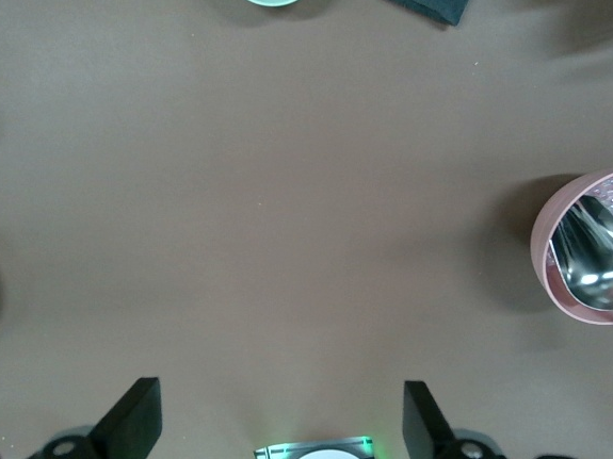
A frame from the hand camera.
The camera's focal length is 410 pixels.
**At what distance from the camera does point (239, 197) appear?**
53.8 cm

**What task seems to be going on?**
The gripper seems to be handling objects on a plain surface, but the exact task isn't clear.

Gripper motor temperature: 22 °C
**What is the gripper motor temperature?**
22 °C

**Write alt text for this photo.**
A wrist-camera view of a mostly bare grey-brown surface, with a pink container holding a shiny object at the right and dark gripper fingers at the bottom.

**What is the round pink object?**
A bowl or cup

